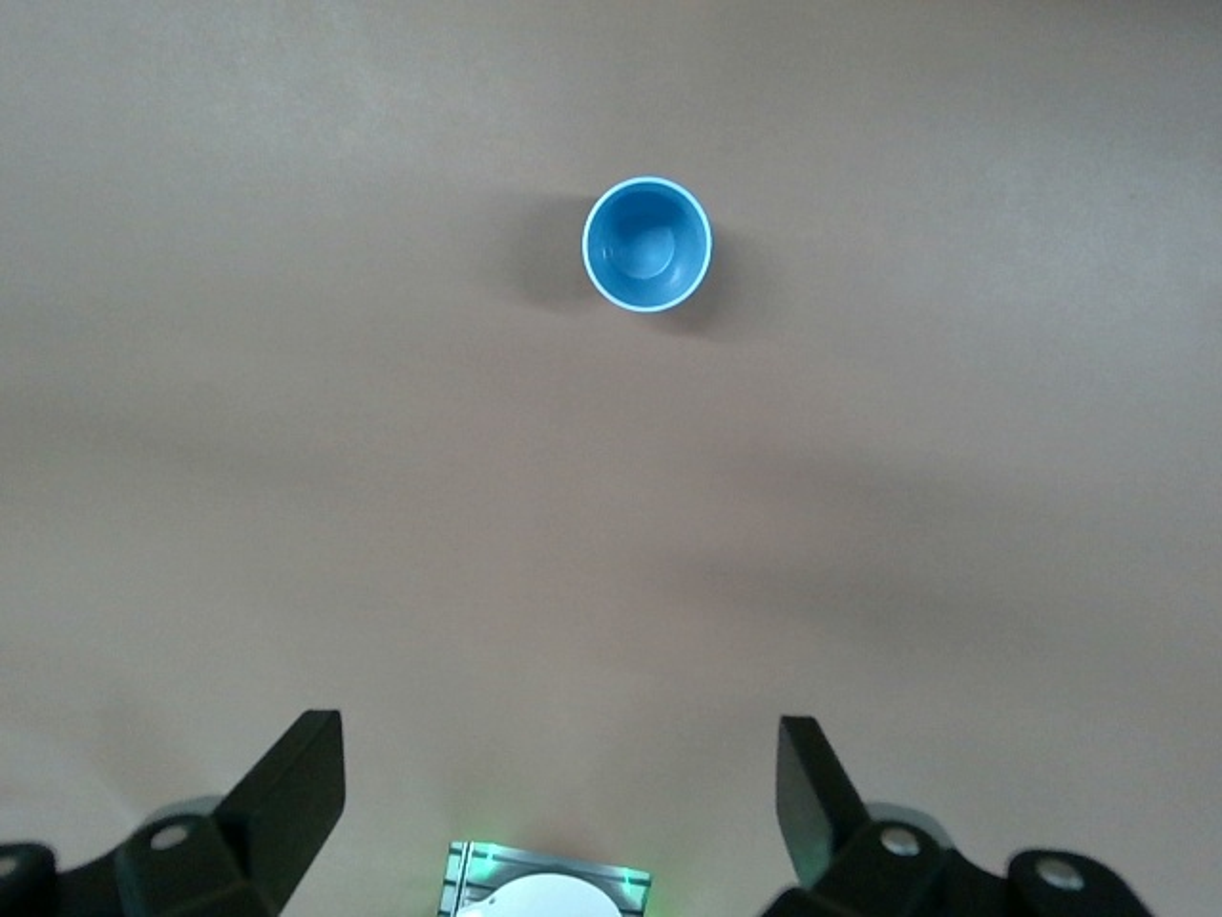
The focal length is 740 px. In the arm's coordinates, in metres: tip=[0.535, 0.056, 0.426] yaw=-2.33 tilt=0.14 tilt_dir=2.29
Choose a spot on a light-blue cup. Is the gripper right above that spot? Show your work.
Light-blue cup: at (646, 243)
Going straight down, the gripper lands at: (603, 398)
Error right in the picture ≈ 0.033 m
Error up in the picture ≈ 0.117 m
Picture right, in the arm's axes = (cos(yaw), sin(yaw)) = (cos(-2.33), sin(-2.33)) = (-0.688, -0.725)
Picture up, in the arm's axes = (-sin(yaw), cos(yaw)) = (0.725, -0.688)
Move = error right × picture right + error up × picture up = 0.033 × (-0.688, -0.725) + 0.117 × (0.725, -0.688) = (0.062, -0.104) m
New position = tip + move = (0.535, 0.056) + (0.062, -0.104) = (0.597, -0.048) m
Length of the move = √(0.062² + (-0.104)²) = 0.121 m
Lined up (within 0.02 m)? 0.121 ≥ 0.02, so no
